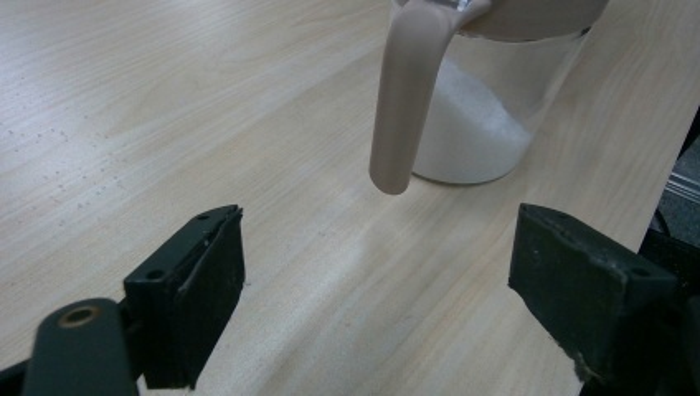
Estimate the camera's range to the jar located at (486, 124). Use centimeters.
15.3 centimeters.
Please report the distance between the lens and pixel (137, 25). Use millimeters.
275 millimeters.
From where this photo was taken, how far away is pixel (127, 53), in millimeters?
249 millimeters.
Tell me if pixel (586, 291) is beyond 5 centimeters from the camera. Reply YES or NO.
YES.
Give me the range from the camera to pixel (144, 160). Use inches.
7.3 inches.
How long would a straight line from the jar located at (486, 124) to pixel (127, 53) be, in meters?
0.245 meters.
